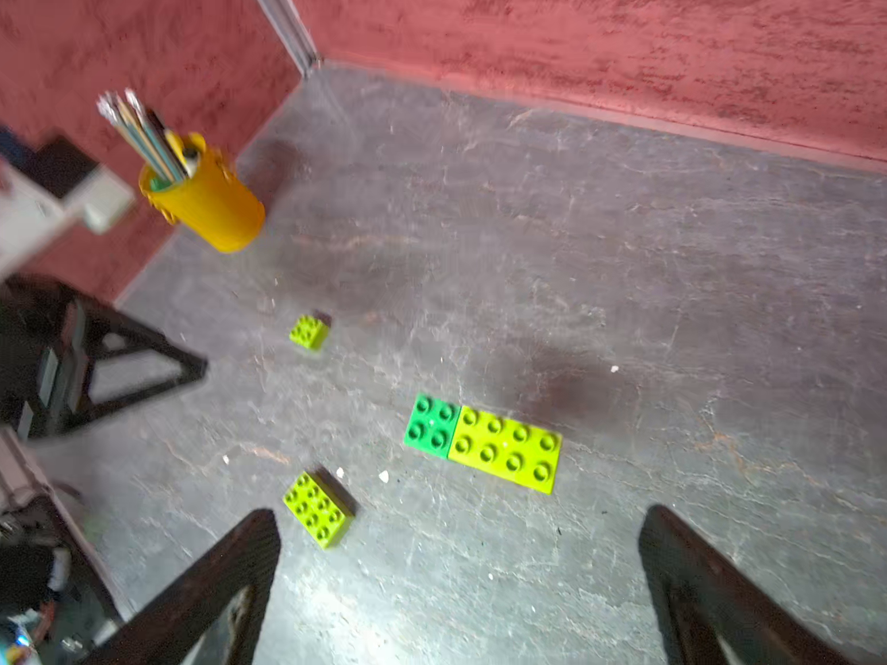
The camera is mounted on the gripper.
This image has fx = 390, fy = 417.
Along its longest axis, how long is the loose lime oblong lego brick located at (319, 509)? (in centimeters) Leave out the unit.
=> 6.9
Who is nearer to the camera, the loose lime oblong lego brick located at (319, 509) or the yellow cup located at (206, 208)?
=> loose lime oblong lego brick
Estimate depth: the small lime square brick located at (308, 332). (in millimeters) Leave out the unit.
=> 447
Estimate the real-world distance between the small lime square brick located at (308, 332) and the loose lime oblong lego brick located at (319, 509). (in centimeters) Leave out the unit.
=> 17.8
